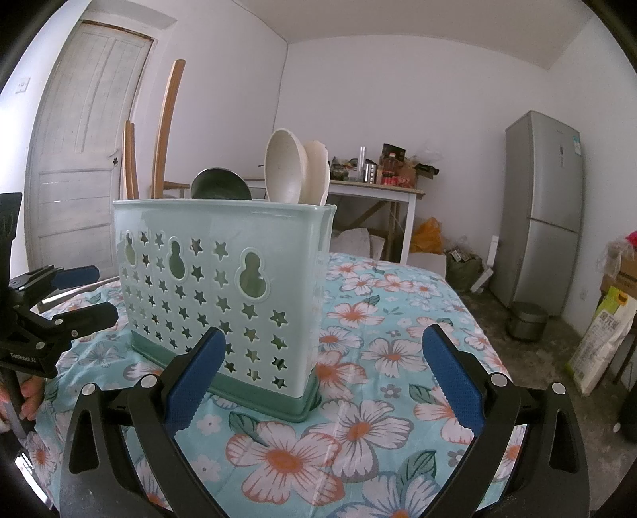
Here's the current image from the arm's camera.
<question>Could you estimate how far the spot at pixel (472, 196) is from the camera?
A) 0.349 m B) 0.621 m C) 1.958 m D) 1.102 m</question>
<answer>C</answer>
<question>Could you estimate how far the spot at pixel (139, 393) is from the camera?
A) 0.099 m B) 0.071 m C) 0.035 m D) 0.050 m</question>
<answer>D</answer>
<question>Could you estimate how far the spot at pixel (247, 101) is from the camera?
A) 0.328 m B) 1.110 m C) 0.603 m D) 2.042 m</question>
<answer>D</answer>
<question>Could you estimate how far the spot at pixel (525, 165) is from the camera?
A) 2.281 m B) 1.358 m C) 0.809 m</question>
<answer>B</answer>
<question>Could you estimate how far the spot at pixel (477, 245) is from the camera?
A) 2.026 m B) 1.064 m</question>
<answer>A</answer>
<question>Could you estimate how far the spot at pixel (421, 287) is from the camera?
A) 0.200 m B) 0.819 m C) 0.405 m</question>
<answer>C</answer>
